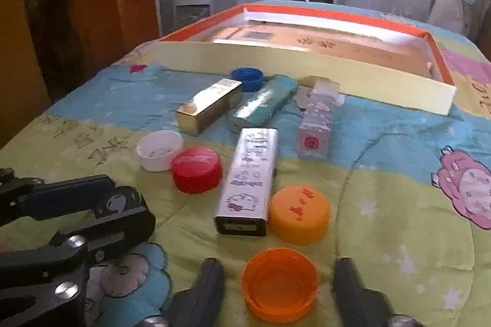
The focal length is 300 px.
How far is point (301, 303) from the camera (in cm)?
11.3
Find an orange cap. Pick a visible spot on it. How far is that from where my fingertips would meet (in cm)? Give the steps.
Where the fingertips would meet: pixel (283, 271), depth ≈ 12.9 cm
Orange cap: pixel (280, 285), depth ≈ 12.0 cm
Ahead = object depth − fingertip depth = 12.0 − 12.9 = -0.9 cm
Right of the fingertips ≈ -0.1 cm
Down from the fingertips ≈ 0.3 cm
Distance = √(ahead² + right² + down²) = √((-0.9)² + (-0.1)² + 0.3²) = 1.0 cm
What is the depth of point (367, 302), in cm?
8.7
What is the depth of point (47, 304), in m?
0.064
